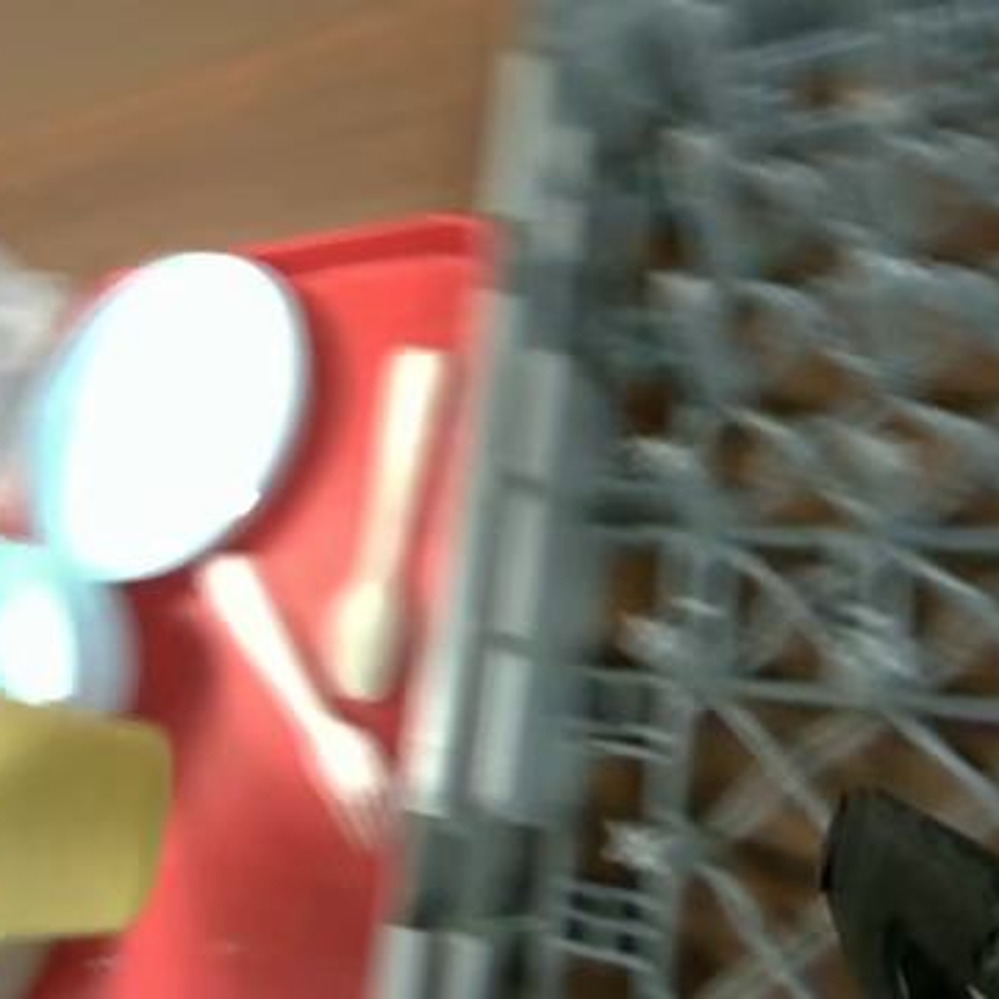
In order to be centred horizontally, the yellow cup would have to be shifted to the right.
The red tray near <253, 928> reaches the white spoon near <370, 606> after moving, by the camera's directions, 47 mm to the right, 130 mm up and 13 mm forward.
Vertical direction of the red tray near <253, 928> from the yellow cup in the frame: down
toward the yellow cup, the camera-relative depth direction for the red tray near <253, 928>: closer
